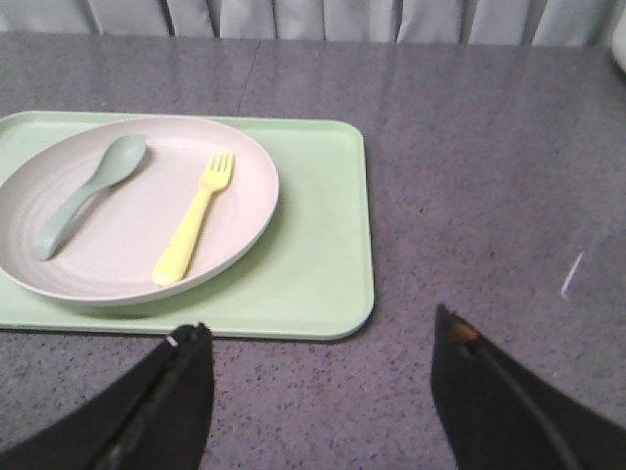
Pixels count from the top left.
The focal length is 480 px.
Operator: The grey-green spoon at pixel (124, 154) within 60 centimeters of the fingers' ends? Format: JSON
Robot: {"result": true}
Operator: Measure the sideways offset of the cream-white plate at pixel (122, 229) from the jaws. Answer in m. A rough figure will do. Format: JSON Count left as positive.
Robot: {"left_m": 0.16}
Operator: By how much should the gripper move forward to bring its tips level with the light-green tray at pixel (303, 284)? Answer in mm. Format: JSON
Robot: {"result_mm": 219}
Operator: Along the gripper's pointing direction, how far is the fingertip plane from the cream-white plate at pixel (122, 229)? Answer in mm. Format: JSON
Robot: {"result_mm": 270}
